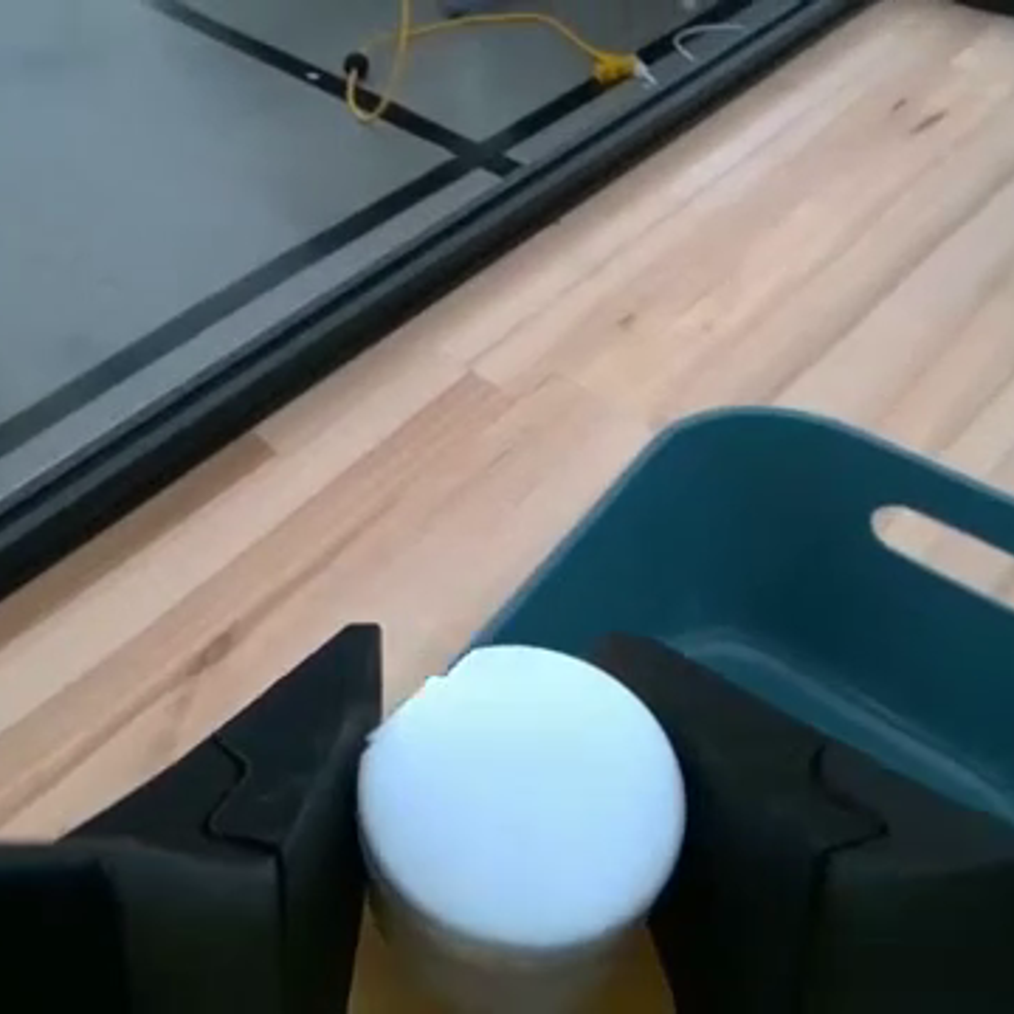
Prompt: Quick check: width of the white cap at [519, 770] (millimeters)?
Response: 26 mm

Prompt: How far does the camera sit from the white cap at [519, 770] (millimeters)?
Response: 74 mm

